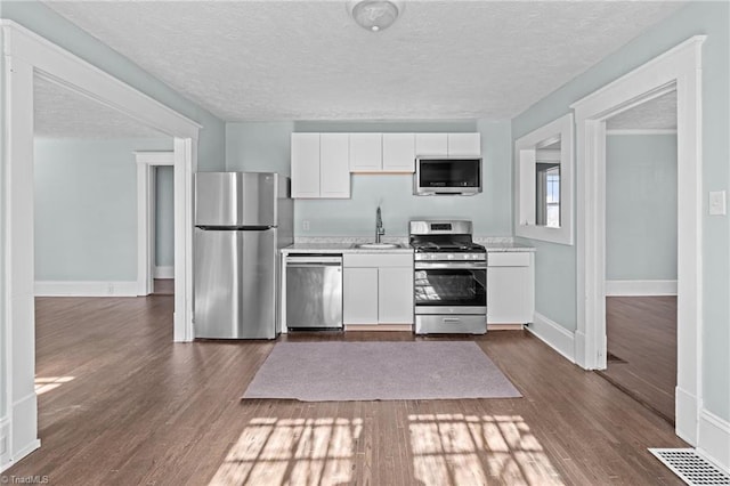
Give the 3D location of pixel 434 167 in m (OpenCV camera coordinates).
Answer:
(0.75, -0.82, 4.89)

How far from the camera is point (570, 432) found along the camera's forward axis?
246 cm

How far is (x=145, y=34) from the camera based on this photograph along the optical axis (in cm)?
280

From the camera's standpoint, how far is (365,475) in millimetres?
2047

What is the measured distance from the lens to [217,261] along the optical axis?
4328mm

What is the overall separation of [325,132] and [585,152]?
277cm

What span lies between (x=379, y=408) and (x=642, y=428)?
1484 mm

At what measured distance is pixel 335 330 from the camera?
4707 millimetres

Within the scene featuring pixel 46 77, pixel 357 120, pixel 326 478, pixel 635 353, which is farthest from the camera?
pixel 357 120

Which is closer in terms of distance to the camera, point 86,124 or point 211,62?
point 211,62

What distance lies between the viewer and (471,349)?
13.2 feet

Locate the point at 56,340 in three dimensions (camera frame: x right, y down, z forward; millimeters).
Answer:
(-2965, 937, 4344)

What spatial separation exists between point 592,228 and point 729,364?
4.97ft

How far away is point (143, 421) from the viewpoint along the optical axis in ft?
8.55

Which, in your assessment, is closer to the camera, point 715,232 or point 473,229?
point 715,232

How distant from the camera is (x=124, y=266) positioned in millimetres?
6746

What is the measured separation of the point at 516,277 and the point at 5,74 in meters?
4.27

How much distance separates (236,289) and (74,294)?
388 cm

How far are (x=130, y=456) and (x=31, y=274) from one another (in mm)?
1038

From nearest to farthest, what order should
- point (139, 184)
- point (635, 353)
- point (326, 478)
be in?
point (326, 478) < point (635, 353) < point (139, 184)

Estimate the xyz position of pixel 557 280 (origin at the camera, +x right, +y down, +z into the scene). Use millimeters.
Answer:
(1741, 336, 4094)

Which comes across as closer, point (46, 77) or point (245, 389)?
point (46, 77)

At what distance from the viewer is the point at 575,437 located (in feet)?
7.88
